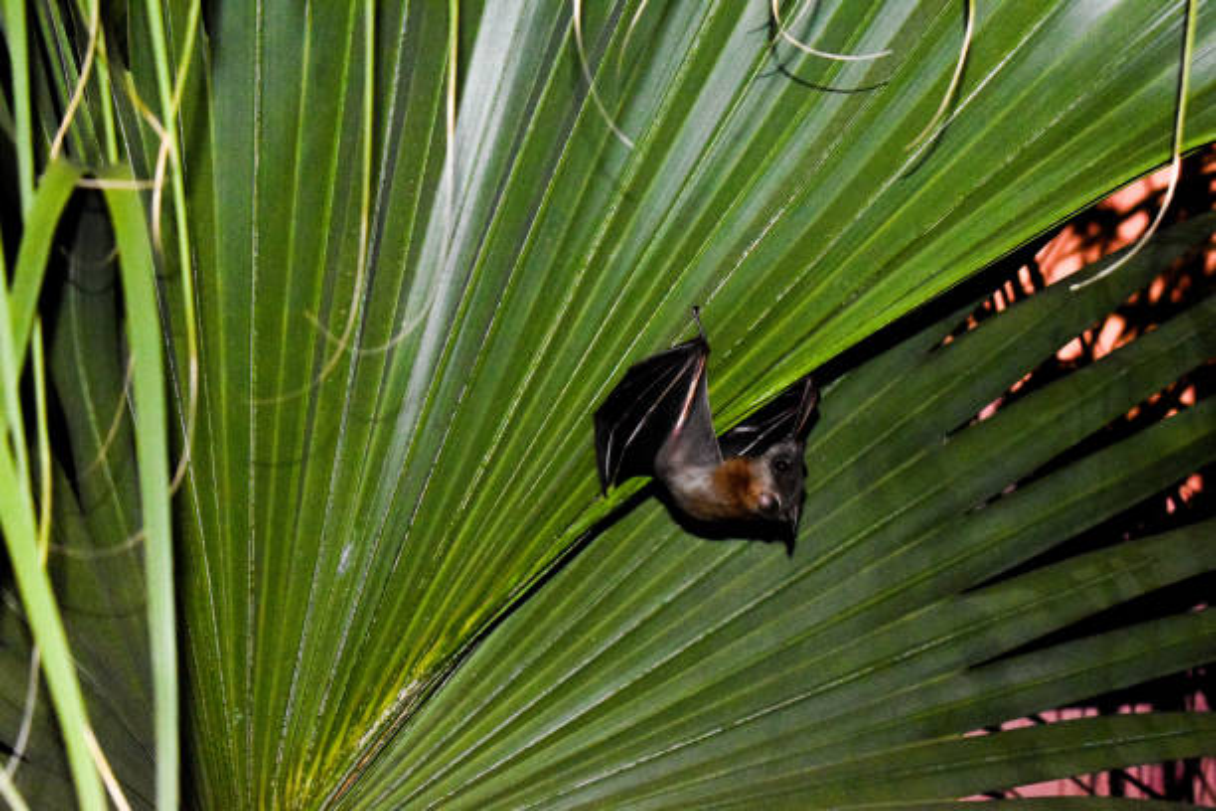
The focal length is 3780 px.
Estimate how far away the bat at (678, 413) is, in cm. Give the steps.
Opposite edges: (593, 413), (807, 470)
Physical span ~ 12.3 cm
Span in pixels = sqrt((807 - 593)**2 + (470 - 413)**2) = 221 px
Distance from the camera = focal length * physical span / span in pixels = 3780 * 12.3 / 221 = 210.4 cm
